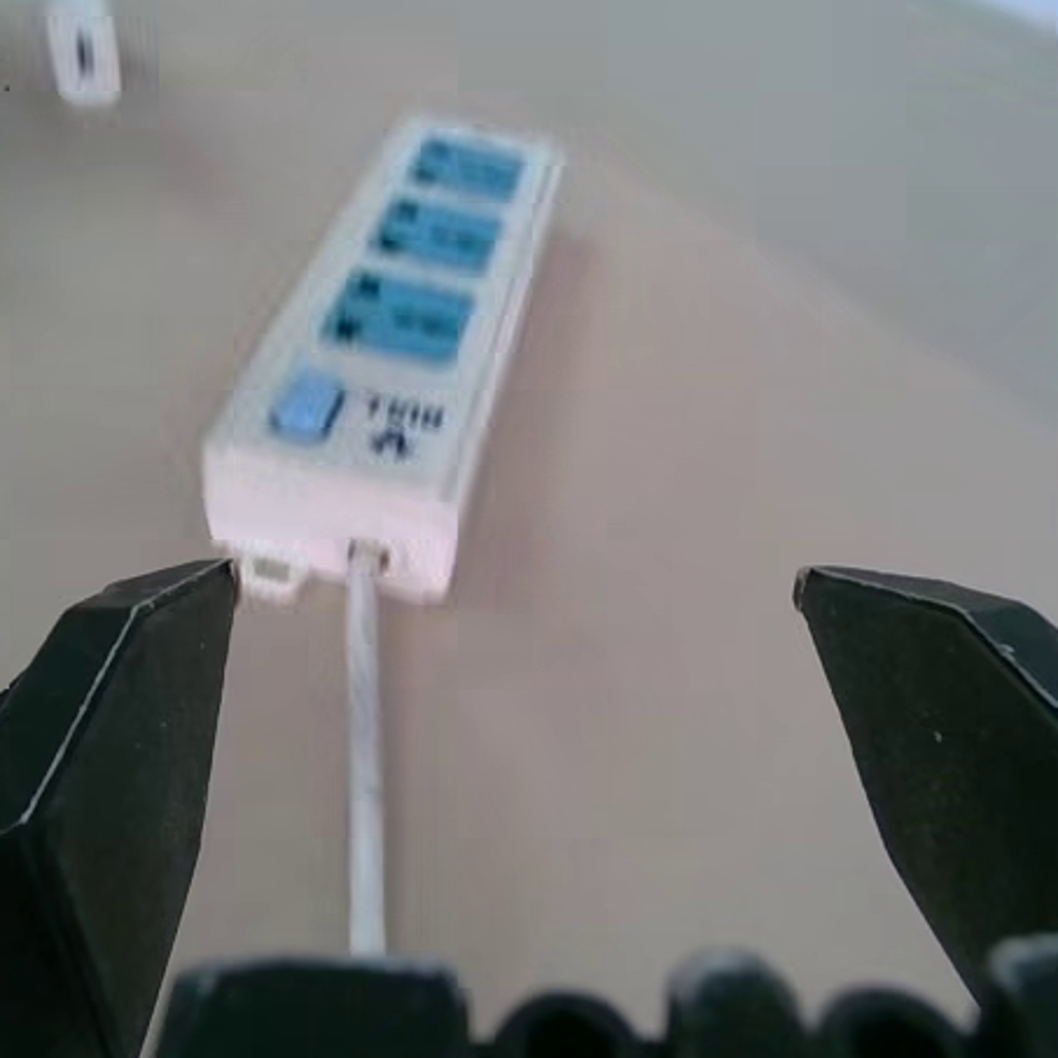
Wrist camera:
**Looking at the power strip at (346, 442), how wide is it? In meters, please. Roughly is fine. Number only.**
0.06

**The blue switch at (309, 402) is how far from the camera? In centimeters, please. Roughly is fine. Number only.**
21

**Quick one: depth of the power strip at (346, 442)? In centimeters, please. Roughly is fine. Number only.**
21

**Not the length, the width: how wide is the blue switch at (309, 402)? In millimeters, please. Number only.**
14

